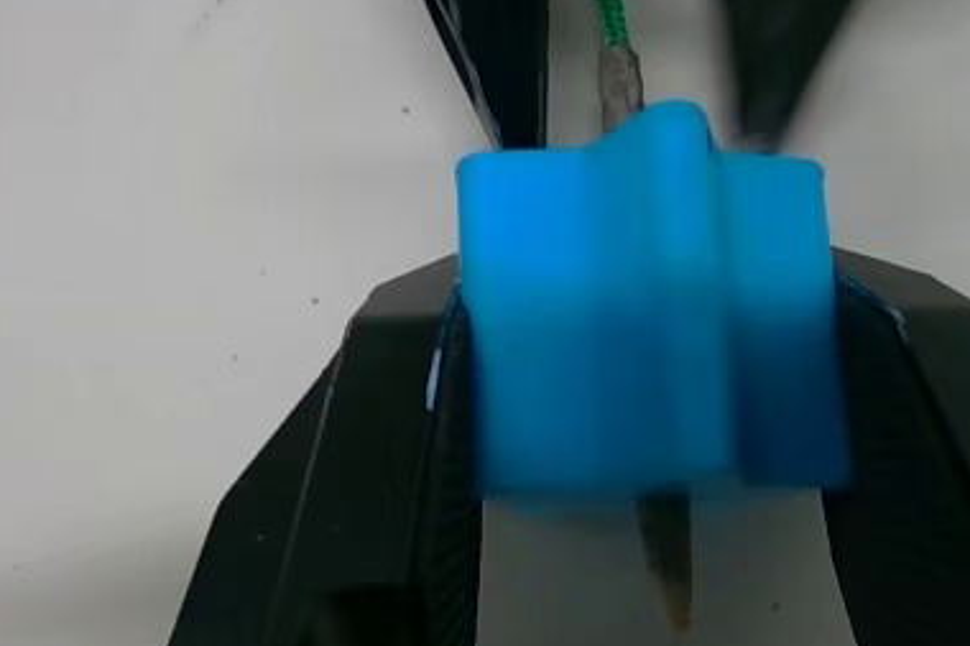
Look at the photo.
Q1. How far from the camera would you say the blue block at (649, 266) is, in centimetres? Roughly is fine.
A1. Depth: 8 centimetres.

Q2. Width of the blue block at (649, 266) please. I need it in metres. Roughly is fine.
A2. Best guess: 0.03 metres.

